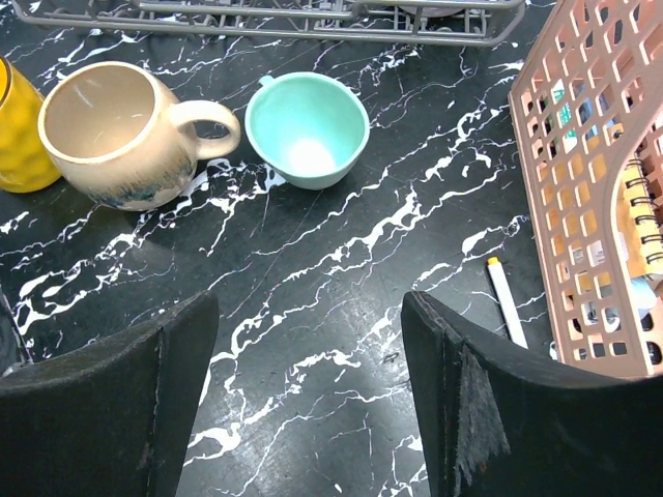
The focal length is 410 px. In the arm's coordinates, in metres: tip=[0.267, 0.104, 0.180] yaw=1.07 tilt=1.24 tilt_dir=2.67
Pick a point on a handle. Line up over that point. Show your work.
Handle: at (192, 111)
Where the gripper would land: (329, 353)
Gap right in the image ≈ -0.093 m
Gap up in the image ≈ 0.158 m
Image right, in the arm's axes = (cos(yaw), sin(yaw)) = (cos(1.07), sin(1.07)) = (0.480, 0.877)
Image up, in the arm's axes = (-sin(yaw), cos(yaw)) = (-0.877, 0.480)
Move = gap right × image right + gap up × image up = -0.093 × (0.480, 0.877) + 0.158 × (-0.877, 0.480) = (-0.183, -0.006) m
New position = tip + move = (0.267, 0.104) + (-0.183, -0.006) = (0.084, 0.098) m
Distance to move = √((-0.183)² + (-0.006)²) = 0.183 m
Lined up before moving (within 0.02 m)? 0.183 ≥ 0.02, so no
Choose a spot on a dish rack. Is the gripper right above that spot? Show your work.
Dish rack: at (457, 23)
Where the gripper would land: (329, 353)
Gap right in the image ≈ 0.126 m
Gap up in the image ≈ 0.309 m
Image right, in the arm's axes = (cos(yaw), sin(yaw)) = (cos(1.07), sin(1.07)) = (0.480, 0.877)
Image up, in the arm's axes = (-sin(yaw), cos(yaw)) = (-0.877, 0.480)
Move = gap right × image right + gap up × image up = 0.126 × (0.480, 0.877) + 0.309 × (-0.877, 0.480) = (-0.211, 0.259) m
New position = tip + move = (0.267, 0.104) + (-0.211, 0.259) = (0.056, 0.363) m
Distance to move = √((-0.211)² + 0.259²) = 0.334 m
Lined up (within 0.02 m)? 0.334 ≥ 0.02, so no
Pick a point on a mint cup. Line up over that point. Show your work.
Mint cup: at (307, 124)
Where the gripper would land: (329, 353)
Gap right in the image ≈ -0.018 m
Gap up in the image ≈ 0.184 m
Image right, in the arm's axes = (cos(yaw), sin(yaw)) = (cos(1.07), sin(1.07)) = (0.480, 0.877)
Image up, in the arm's axes = (-sin(yaw), cos(yaw)) = (-0.877, 0.480)
Move = gap right × image right + gap up × image up = -0.018 × (0.480, 0.877) + 0.184 × (-0.877, 0.480) = (-0.170, 0.073) m
New position = tip + move = (0.267, 0.104) + (-0.170, 0.073) = (0.097, 0.177) m
Distance to move = √((-0.170)² + 0.073²) = 0.185 m
Lined up before moving (within 0.02 m)? 0.185 ≥ 0.02, so no
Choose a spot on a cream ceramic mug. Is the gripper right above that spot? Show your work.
Cream ceramic mug: at (118, 135)
Where the gripper would land: (329, 353)
Gap right in the image ≈ -0.171 m
Gap up in the image ≈ 0.171 m
Image right, in the arm's axes = (cos(yaw), sin(yaw)) = (cos(1.07), sin(1.07)) = (0.480, 0.877)
Image up, in the arm's axes = (-sin(yaw), cos(yaw)) = (-0.877, 0.480)
Move = gap right × image right + gap up × image up = -0.171 × (0.480, 0.877) + 0.171 × (-0.877, 0.480) = (-0.232, -0.068) m
New position = tip + move = (0.267, 0.104) + (-0.232, -0.068) = (0.035, 0.036) m
Distance to move = √((-0.232)² + (-0.068)²) = 0.242 m
Lined up (within 0.02 m)? 0.242 ≥ 0.02, so no
